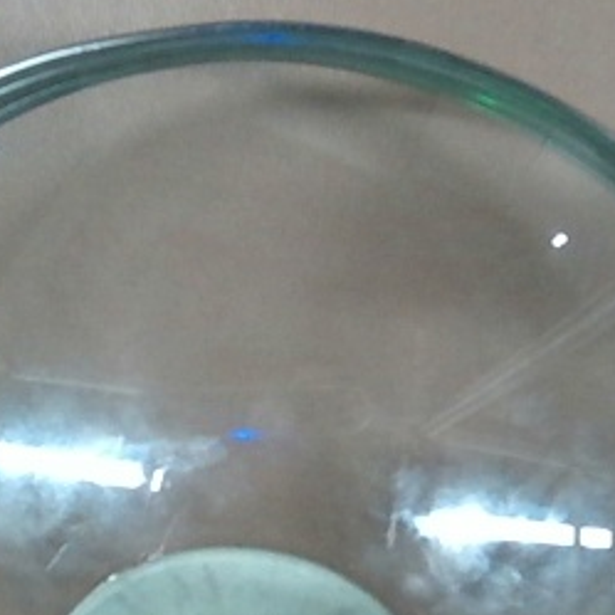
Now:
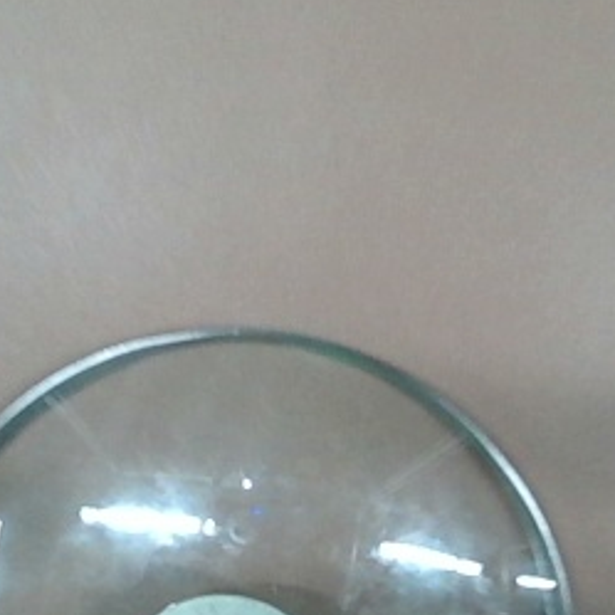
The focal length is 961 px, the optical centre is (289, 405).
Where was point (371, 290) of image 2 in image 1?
[530, 21]
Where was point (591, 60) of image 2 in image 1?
out of view
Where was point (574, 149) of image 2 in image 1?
out of view
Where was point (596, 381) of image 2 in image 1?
out of view
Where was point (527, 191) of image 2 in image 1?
out of view
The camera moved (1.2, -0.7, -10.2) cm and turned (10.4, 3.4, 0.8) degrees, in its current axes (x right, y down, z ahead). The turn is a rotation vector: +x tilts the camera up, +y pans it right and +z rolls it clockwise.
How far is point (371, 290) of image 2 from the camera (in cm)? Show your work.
Match in image 1: (530, 21)
Lens distortion: small
With the camera's turn undone = (530, 21) rotated by (-10.4, -3.4, -0.8) degrees = (455, 212)
Shift in x = 455 - 371 = 84 px
Pixels from centre = 455 - 289 = 166 px
Depth = (focal length * move right - pixels from centre * move ahead) / shift = (961 * 1.2 - 166 * (-10.2)) / 84 = (1153.2 - (-1693.2)) / 84 = 2846.4 / 84 = 33.9 cm
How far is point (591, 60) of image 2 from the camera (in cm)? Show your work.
Match in image 1: out of view, so can't triangulate
Depth by eye: about 32.9 cm
